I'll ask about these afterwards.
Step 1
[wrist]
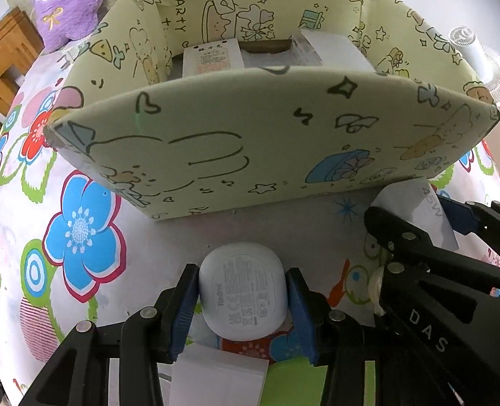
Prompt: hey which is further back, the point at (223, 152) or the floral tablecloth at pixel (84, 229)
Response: The floral tablecloth at pixel (84, 229).

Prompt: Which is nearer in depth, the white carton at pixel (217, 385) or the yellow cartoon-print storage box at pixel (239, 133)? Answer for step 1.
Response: The yellow cartoon-print storage box.

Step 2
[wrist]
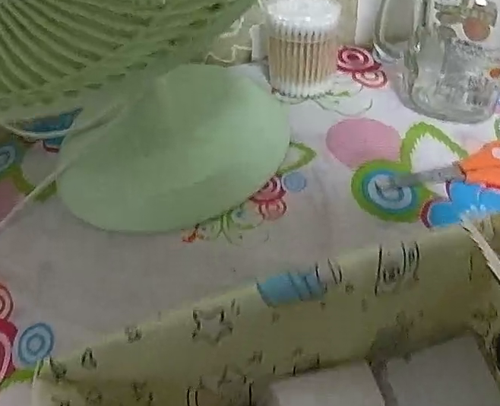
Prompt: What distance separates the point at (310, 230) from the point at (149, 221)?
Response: 0.103 m.

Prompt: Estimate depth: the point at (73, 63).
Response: 0.172 m.

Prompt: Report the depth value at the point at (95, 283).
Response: 0.280 m.

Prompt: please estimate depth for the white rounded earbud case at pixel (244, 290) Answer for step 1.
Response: 0.102 m.

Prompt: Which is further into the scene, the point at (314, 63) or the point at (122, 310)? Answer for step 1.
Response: The point at (314, 63).

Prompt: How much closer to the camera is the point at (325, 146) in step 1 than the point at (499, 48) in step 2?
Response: 0.225 m.

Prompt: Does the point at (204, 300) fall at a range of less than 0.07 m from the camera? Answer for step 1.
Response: No.

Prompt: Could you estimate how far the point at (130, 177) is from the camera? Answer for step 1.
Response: 0.068 m.

